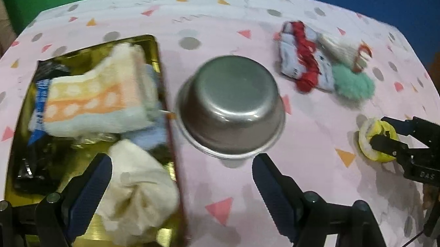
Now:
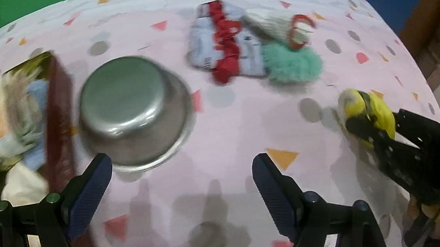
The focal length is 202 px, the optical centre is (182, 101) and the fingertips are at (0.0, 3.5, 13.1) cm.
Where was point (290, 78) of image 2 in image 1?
[354, 95]
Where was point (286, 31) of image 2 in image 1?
[352, 57]
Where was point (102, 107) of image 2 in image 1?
[221, 96]
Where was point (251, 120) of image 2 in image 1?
[325, 125]
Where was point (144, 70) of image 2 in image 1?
[256, 71]
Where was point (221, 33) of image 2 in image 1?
[303, 50]
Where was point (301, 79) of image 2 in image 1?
[362, 98]
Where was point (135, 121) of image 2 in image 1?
[248, 113]
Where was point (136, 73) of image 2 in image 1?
[250, 71]
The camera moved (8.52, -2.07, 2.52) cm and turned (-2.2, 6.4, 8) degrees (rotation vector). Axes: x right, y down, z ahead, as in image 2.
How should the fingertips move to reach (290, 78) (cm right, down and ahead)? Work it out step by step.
Match in image 1: (354, 95)
Lens distortion: too large to triangulate
Estimated depth: about 19.5 cm
Right of the camera: about 11.6 cm
Down from the camera: about -2.5 cm
Offset = (right, down, depth) - fingertips = (11.6, -2.5, 19.5) - (0.0, 3.5, 13.1) = (11.6, -6.0, 6.4) cm
Between the fingers? no
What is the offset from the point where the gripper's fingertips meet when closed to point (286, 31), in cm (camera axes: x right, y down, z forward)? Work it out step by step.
Match in image 1: (352, 57)
Lens distortion: too large to triangulate
Estimated depth: about 20.1 cm
Right of the camera: about 11.9 cm
Down from the camera: about -8.1 cm
Offset = (right, down, depth) - fingertips = (11.9, -8.1, 20.1) - (0.0, 3.5, 13.1) = (11.9, -11.6, 7.0) cm
Between the fingers? no
